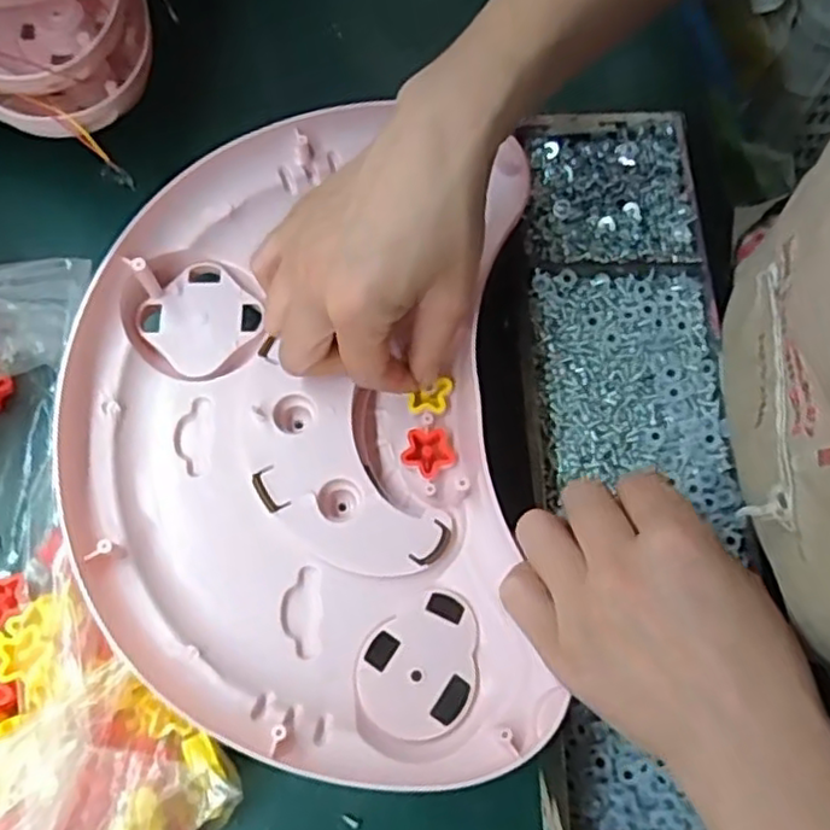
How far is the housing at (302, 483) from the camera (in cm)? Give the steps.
Endpoints: (271, 123), (438, 790)
Real size: about 34.1 cm
Size in pixels = sqrt((438 - 271)^2 + (790 - 123)^2) = 688 px
Focal length: about 770 px
Depth = focal length * real size / size in pixels = 770 * 34.1 / 688 = 38.2 cm
